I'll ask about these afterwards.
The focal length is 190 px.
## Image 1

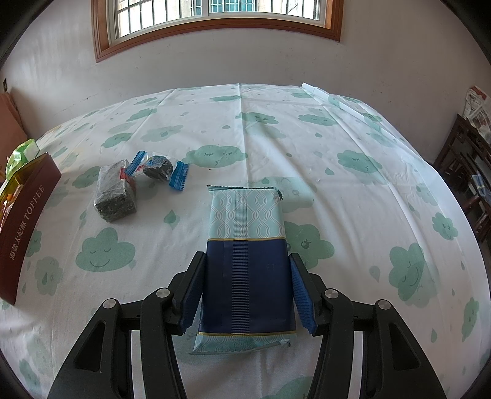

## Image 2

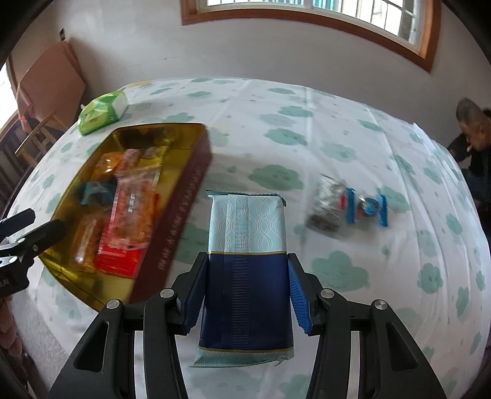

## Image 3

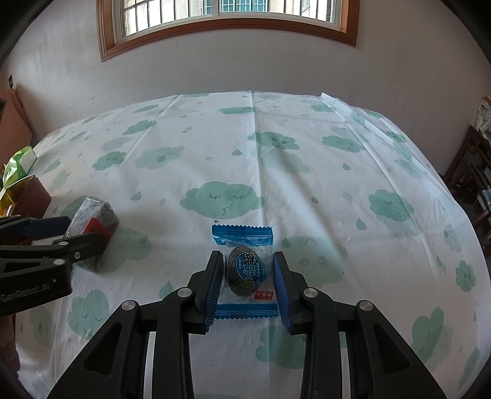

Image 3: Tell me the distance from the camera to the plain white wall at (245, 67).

Approx. 81.1 cm

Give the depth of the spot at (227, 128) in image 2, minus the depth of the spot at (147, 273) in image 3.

17.7 cm

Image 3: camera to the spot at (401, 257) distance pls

Approx. 12.5 cm

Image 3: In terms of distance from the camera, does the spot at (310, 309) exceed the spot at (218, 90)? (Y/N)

N

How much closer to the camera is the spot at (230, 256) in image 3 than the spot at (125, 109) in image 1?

24.4 cm

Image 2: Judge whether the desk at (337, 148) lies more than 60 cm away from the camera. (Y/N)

N

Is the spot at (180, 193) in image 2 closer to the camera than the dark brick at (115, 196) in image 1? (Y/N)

N

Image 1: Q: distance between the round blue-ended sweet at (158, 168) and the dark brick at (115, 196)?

Approx. 4.9 cm

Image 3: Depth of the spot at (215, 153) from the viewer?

Approx. 21.4 cm

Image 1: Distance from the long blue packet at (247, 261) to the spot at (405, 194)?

Approx. 21.6 cm

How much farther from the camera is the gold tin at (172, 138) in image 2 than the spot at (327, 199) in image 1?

8.3 cm

